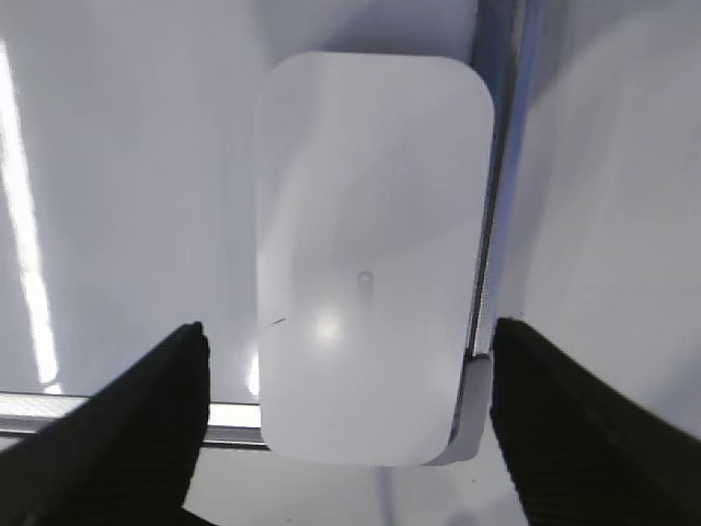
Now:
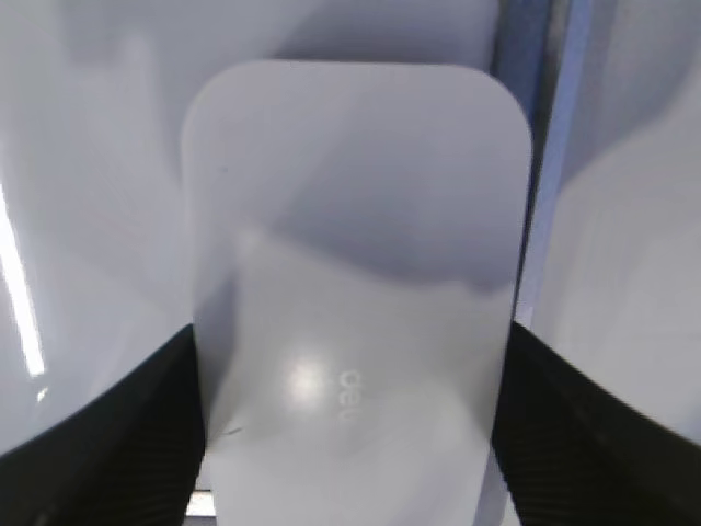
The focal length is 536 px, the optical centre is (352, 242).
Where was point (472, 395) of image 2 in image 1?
[451, 298]
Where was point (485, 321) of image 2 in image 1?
[460, 240]
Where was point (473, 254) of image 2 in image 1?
[451, 188]
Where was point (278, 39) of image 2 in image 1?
[317, 42]
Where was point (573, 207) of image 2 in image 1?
[536, 177]
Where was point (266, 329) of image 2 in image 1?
[304, 240]
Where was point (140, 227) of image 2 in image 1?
[207, 181]
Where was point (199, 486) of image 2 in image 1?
[237, 400]
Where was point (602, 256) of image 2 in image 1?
[561, 218]
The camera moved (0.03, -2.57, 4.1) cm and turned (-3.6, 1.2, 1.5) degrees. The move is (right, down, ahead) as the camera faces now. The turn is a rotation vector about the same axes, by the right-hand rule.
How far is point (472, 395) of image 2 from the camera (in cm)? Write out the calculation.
Match in image 1: (451, 298)
Lens distortion: small
Without the rotation = (451, 298) rotated by (3.6, -1.2, -1.5) degrees = (440, 262)
Parallax in y = 262 - 395 = -133 px
Pixels from centre = 262 - 242 = 20 px
Depth = (focal length * move down - pixels from centre * move ahead) / parallax = (536 * (-2.57) - 20 * 4.1) / (-133) = (-1377.52 - 82) / (-133) = -1459.52 / (-133) = 11.0 cm
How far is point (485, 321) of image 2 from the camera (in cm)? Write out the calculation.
Match in image 1: (460, 240)
Lens distortion: small
Without the rotation = (460, 240) rotated by (3.6, -1.2, -1.5) degrees = (448, 204)
Parallax in y = 204 - 321 = -117 px
Pixels from centre = 204 - 242 = -38 px
Depth = (focal length * move down - pixels from centre * move ahead) / parallax = (536 * (-2.57) - (-38) * 4.1) / (-117) = (-1377.52 - (-155.8)) / (-117) = -1221.72 / (-117) = 10.4 cm
